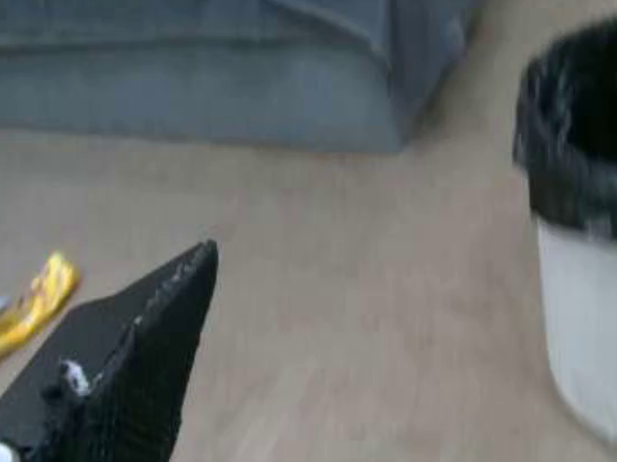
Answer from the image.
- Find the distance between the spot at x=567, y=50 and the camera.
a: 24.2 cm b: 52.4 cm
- b
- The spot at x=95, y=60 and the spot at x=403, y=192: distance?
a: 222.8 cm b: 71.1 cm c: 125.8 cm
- b
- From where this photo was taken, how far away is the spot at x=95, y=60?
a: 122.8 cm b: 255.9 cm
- a
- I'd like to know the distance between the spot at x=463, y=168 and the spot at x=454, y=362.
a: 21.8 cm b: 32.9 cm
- b
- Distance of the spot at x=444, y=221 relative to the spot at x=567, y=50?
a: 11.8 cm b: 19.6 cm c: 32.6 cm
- c
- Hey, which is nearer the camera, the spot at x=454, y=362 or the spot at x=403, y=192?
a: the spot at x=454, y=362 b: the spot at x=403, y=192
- a
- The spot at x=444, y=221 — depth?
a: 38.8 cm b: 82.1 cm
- b
